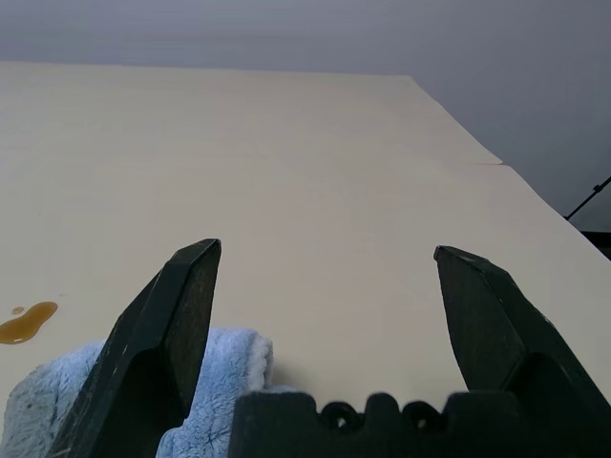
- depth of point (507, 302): 8.6 cm
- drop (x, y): (24, 323)
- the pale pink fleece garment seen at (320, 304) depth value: not in frame
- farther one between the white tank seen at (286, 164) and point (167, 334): not found
